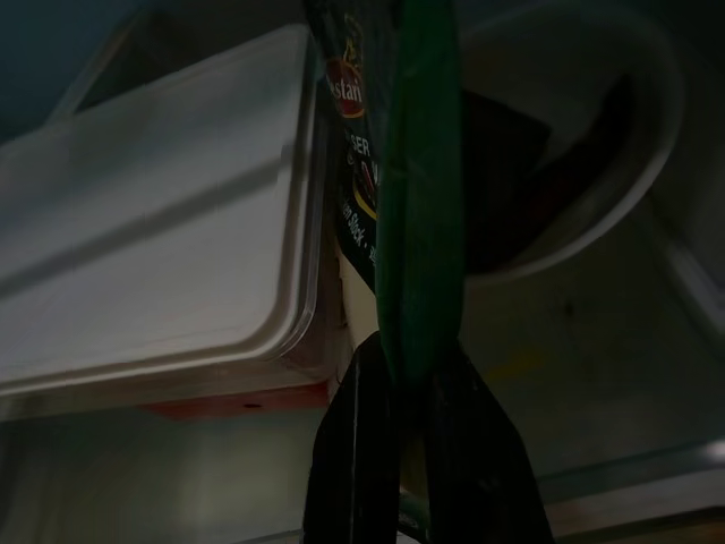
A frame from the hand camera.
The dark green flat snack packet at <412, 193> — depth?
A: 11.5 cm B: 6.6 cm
B
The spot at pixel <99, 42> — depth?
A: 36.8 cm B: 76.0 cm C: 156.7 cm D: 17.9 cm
A
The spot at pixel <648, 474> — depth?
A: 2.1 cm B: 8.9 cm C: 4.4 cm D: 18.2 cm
D
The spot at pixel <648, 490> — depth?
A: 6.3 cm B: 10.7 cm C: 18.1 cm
C
